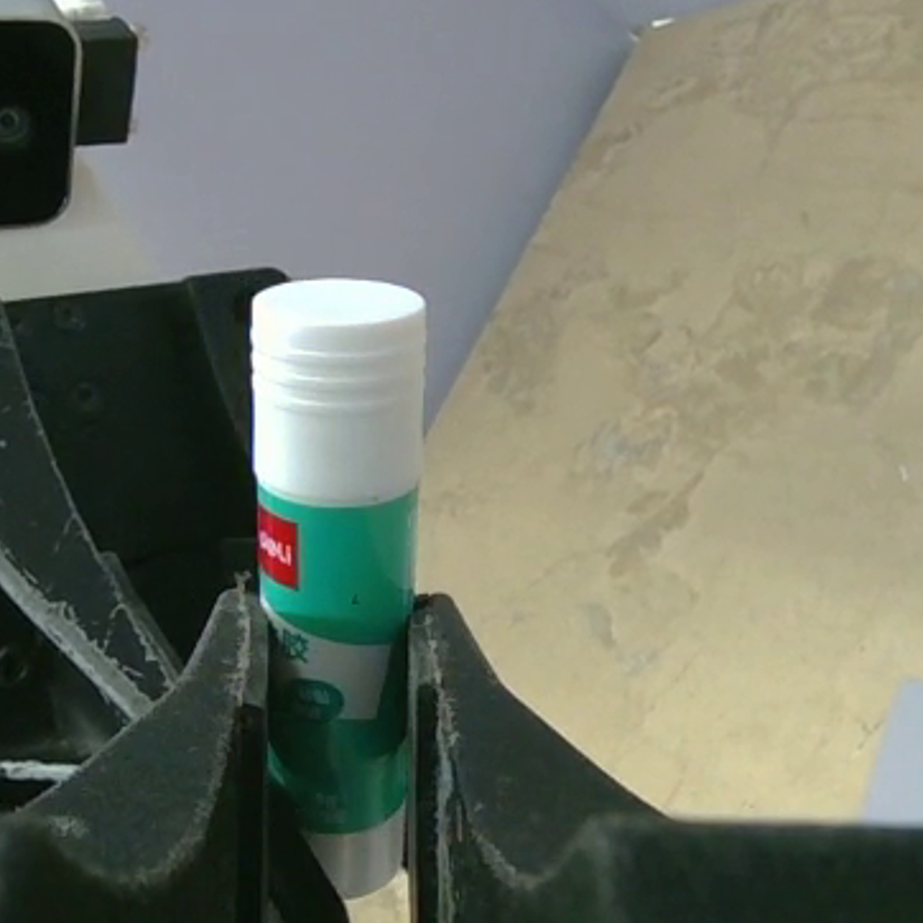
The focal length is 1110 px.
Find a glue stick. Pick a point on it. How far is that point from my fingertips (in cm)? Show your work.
Where the fingertips would meet: pixel (342, 693), depth ≈ 14.8 cm
Glue stick: pixel (340, 330), depth ≈ 11.9 cm
Forward = object depth − fingertip depth = 11.9 − 14.8 = -2.9 cm
Right of the fingertips ≈ 0.0 cm
Down from the fingertips ≈ -4.4 cm
Straight-line distance = √(forward² + right² + down²) = √((-2.9)² + 0.0² + (-4.4)²) = 5.3 cm
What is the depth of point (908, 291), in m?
0.531
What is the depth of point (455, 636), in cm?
13.4
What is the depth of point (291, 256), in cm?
84.5
